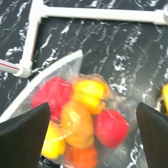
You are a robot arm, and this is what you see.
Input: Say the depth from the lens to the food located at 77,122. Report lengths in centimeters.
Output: 26.6 cm
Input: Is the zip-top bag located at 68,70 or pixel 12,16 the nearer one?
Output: The zip-top bag located at 68,70
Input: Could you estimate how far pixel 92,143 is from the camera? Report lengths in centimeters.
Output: 28.8 cm
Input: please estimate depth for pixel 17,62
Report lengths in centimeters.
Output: 47.8 cm
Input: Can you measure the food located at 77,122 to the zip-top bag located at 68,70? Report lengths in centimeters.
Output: 12.0 cm
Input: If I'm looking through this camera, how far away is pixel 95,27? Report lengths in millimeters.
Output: 420 mm
